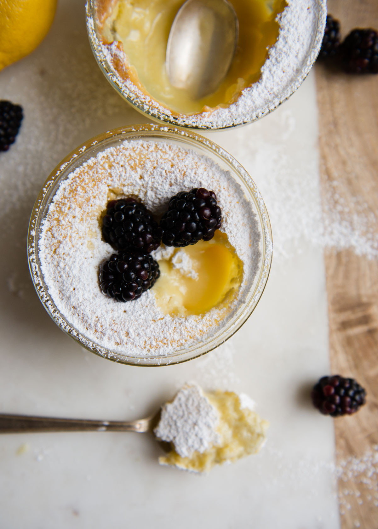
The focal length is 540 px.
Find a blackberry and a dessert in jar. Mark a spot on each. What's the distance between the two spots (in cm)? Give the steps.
Blackberry: pixel (190, 218), depth ≈ 17.6 cm
Dessert in jar: pixel (186, 271), depth ≈ 19.7 cm
Difference across the image ≈ 1.8 cm
Depth difference = 19.7 − 17.6 = 2.1 cm
Distance = √(difference across the image² + depth difference²) = √(1.8² + 2.1²) = 2.8 cm
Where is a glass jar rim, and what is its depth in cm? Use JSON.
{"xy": [135, 135], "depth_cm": 19.8}
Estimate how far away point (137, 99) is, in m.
0.20
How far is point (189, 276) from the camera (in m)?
0.20
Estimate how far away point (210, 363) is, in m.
0.23
